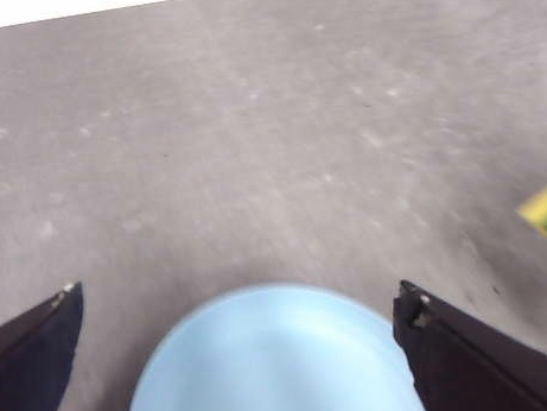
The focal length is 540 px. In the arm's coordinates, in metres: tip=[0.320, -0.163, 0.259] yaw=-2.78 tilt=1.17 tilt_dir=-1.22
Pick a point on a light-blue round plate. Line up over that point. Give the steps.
Light-blue round plate: at (284, 380)
Spot straight below the gripper: below the picture
Error right in the picture ≈ 0.037 m
Error up in the picture ≈ 0.100 m
Picture right, in the arm's axes = (cos(yaw), sin(yaw)) = (cos(-2.78), sin(-2.78)) = (-0.935, -0.354)
Picture up, in the arm's axes = (-sin(yaw), cos(yaw)) = (0.354, -0.935)
Move = error right × picture right + error up × picture up = 0.037 × (-0.935, -0.354) + 0.100 × (0.354, -0.935) = (0.001, -0.107) m
New position = tip + move = (0.320, -0.163) + (0.001, -0.107) = (0.321, -0.270) m
Length of the move = √(0.001² + (-0.107)²) = 0.107 m
Already lined up (within 0.02 m)? 0.107 ≥ 0.02, so no
